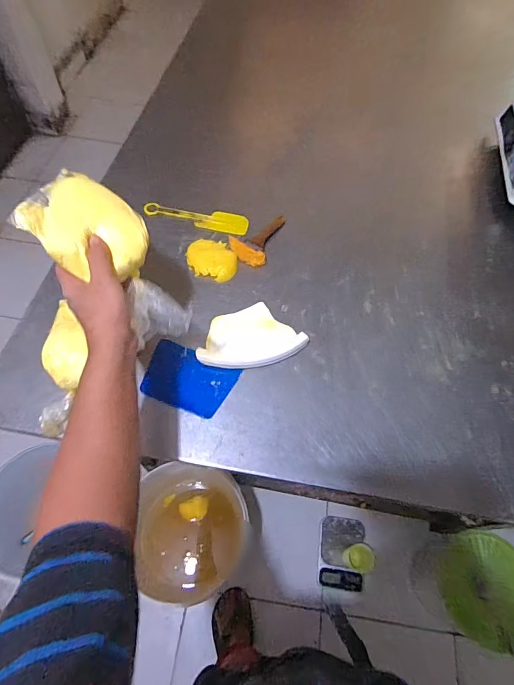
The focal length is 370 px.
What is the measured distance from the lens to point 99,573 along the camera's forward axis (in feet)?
0.964

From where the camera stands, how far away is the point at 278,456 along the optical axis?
19.98 inches

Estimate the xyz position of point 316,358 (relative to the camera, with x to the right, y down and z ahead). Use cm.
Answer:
(9.2, 2.5, 57.9)

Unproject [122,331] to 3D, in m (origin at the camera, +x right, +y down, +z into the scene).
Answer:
(-0.133, -0.011, 0.368)

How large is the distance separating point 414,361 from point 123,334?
1.446 ft

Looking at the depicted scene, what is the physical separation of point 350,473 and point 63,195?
482mm

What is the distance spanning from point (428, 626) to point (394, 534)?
0.258 metres

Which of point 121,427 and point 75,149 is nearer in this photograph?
point 121,427

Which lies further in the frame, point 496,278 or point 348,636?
point 348,636

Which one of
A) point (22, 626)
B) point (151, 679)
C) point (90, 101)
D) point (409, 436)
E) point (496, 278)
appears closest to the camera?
point (22, 626)

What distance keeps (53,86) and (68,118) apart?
0.180 m

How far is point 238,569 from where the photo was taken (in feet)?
3.956

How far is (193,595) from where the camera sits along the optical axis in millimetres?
1144

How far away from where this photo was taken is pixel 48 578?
26.7cm

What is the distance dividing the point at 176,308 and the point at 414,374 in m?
0.376

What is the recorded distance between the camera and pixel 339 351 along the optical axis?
590mm

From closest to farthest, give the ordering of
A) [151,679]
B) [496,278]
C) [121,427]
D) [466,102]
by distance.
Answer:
[121,427] < [496,278] < [151,679] < [466,102]

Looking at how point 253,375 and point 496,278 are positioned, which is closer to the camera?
point 253,375

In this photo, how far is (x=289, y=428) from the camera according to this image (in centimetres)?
52.7

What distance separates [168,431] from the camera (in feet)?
1.801

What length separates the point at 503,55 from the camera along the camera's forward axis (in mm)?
1542

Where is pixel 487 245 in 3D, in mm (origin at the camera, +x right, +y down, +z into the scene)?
(458, -192, 744)

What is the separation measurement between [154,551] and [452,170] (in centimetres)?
132.6
